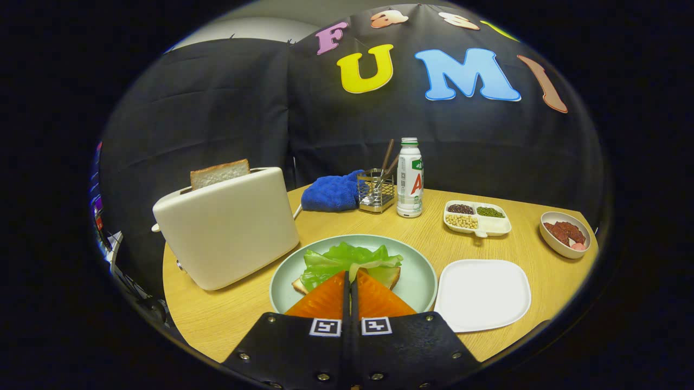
[INFO] pixel x=378, y=209 depth value (centimetres): 44.5
[INFO] pixel x=327, y=102 or pixel x=429, y=223 nearer camera: pixel x=429, y=223
[INFO] camera-to-pixel x=396, y=322 distance (centimetres): 6.3
[INFO] pixel x=329, y=242 depth (from camera) (centimetres): 28.3
[INFO] depth reading for pixel x=455, y=152 (centimetres): 51.1
[INFO] pixel x=429, y=223 to pixel x=318, y=190 dist (centimetres): 31.4
[INFO] estimated depth of pixel x=318, y=190 (centimetres): 50.1
[INFO] pixel x=378, y=209 to pixel x=396, y=322 straight line (centimetres): 38.7
